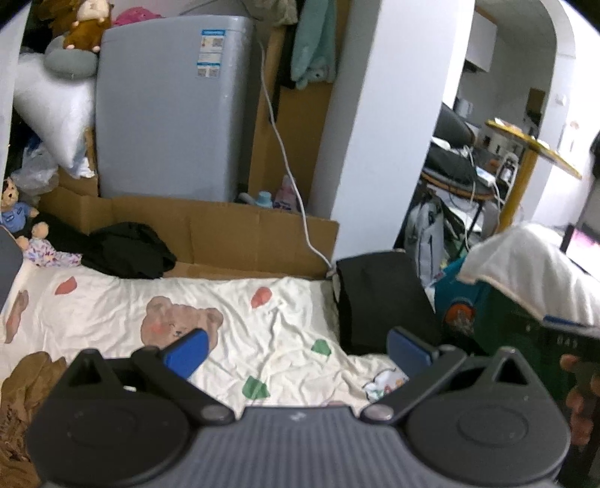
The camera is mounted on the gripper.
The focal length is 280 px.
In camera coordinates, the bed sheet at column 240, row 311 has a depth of 0.715 metres.
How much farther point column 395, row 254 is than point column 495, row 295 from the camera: 0.310 metres.
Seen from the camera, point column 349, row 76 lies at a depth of 0.644 metres.
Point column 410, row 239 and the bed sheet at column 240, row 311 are 0.579 metres apart.
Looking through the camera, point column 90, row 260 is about 0.691 metres away.
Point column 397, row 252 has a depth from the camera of 0.837 metres.
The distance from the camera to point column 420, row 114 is 0.605 metres.
